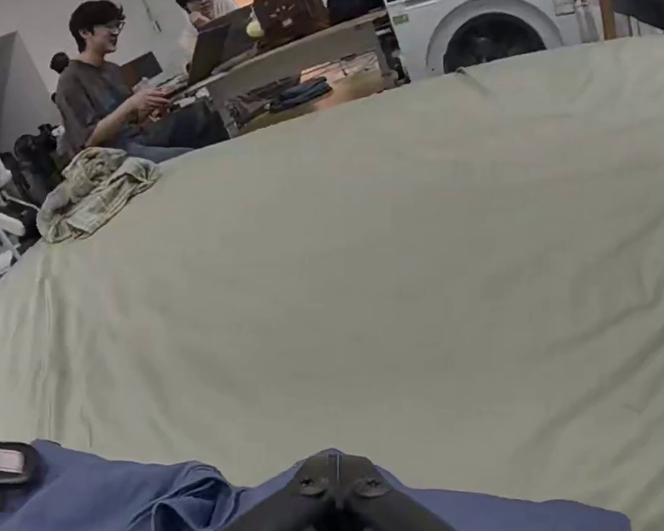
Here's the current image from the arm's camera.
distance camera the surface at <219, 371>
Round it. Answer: Maybe 33 centimeters.
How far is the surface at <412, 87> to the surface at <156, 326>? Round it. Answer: Roughly 75 centimeters.
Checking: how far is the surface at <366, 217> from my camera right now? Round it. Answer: It's about 45 centimeters away.
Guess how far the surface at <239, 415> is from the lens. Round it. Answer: It's 29 centimeters away.
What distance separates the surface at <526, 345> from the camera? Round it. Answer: 25 centimeters or so.
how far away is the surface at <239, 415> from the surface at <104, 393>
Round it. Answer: About 17 centimeters apart.
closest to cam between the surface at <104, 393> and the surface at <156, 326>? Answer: I'd say the surface at <104, 393>.
